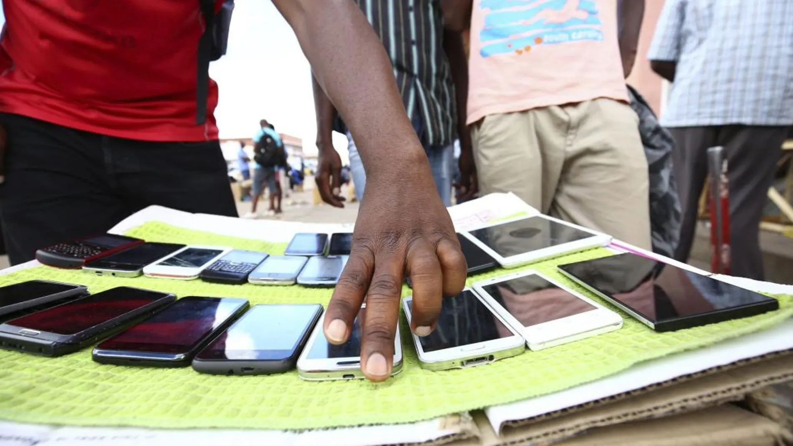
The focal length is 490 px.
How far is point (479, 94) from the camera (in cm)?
65.0
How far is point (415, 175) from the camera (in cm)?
32.3
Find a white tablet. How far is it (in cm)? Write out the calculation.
Pixel: (534, 239)
Opposite edges: (465, 236), (610, 238)
Size in pixels = sqrt((610 - 465)**2 + (238 - 236)**2) = 145 px
True size ~ 13.4 cm
Distance = focal length * true size / size in pixels = 490 * 13.4 / 145 = 45.3 cm
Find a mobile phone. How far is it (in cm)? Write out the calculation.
Pixel: (665, 292)
Opposite edges: (559, 270), (778, 308)
Size in pixels = sqrt((778 - 559)**2 + (308 - 270)**2) = 222 px
True size ~ 14.0 cm
Distance = focal length * true size / size in pixels = 490 * 14.0 / 222 = 30.9 cm
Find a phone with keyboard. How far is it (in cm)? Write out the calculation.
Pixel: (85, 250)
Opposite edges: (36, 259), (142, 240)
Size in pixels = sqrt((142 - 36)**2 + (259 - 240)**2) = 108 px
True size ~ 10.4 cm
Distance = focal length * true size / size in pixels = 490 * 10.4 / 108 = 47.2 cm
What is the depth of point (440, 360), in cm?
27.6
